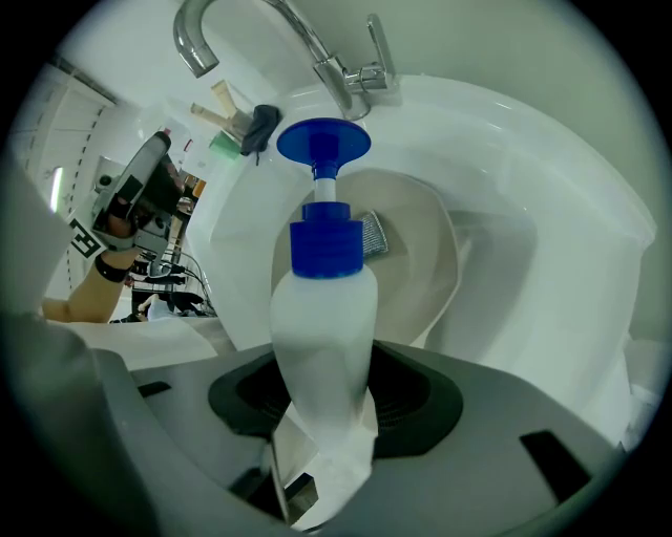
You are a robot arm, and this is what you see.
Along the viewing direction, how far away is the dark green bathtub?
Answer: Not in the image.
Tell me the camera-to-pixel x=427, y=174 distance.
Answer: 18.3 centimeters.
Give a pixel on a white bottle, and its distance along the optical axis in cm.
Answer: x=320, y=316, 5.5 centimeters
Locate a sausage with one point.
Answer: No sausage visible.
